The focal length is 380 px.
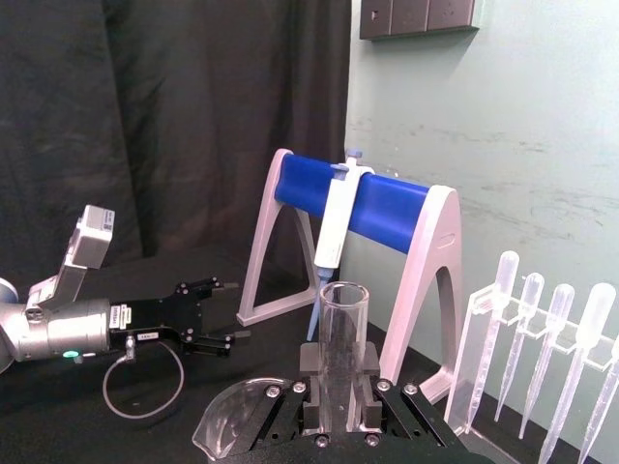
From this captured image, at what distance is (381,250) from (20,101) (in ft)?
2.632

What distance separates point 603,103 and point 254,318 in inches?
24.78

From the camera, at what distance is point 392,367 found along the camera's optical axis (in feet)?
1.274

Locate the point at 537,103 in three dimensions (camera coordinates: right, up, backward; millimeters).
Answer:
(385, 218, -636)

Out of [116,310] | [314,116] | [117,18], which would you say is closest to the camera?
[116,310]

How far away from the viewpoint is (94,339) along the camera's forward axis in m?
0.387

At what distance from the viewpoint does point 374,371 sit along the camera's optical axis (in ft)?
0.467

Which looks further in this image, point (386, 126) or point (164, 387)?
point (386, 126)

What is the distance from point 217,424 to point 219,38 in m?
0.725

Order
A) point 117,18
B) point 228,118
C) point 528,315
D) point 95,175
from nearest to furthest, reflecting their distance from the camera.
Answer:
1. point 528,315
2. point 117,18
3. point 95,175
4. point 228,118

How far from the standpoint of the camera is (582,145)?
60.0cm

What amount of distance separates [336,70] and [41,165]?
62.9 centimetres

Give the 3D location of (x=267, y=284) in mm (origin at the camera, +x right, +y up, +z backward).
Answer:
(-80, -101, -742)

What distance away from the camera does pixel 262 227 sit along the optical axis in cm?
58.0

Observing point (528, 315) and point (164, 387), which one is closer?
point (528, 315)

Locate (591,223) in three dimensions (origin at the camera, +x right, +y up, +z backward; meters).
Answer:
(0.460, 0.015, -0.614)

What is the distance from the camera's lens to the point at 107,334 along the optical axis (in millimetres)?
395

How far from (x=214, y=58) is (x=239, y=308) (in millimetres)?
508

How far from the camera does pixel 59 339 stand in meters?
0.373

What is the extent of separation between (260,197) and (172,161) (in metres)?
0.227

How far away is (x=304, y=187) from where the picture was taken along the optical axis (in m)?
0.515

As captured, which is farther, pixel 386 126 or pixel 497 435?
pixel 386 126

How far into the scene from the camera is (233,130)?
84.9cm
